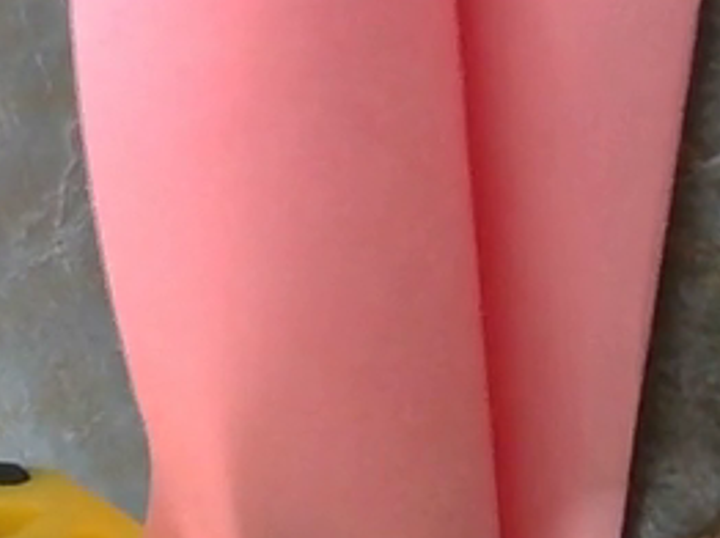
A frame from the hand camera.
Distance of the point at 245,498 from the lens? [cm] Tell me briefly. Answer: Depth: 9.2 cm.
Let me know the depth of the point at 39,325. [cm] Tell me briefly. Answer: Roughly 19.5 cm from the viewpoint.
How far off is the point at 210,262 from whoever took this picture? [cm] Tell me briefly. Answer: Its depth is about 8.6 cm.
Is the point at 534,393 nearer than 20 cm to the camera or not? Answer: Yes.
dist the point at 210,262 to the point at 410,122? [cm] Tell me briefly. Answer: Roughly 2.0 cm.
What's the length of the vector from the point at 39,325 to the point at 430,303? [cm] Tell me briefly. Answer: Close to 12.9 cm.
